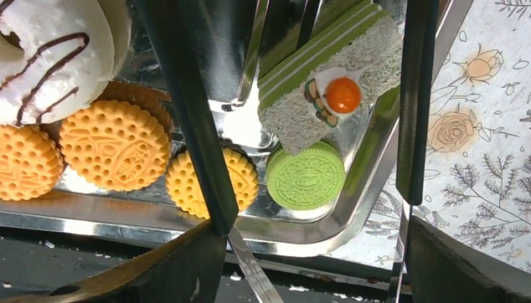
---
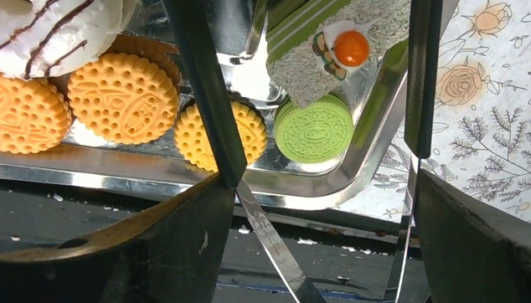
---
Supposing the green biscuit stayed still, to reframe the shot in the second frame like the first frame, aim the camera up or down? up
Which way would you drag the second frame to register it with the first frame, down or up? down
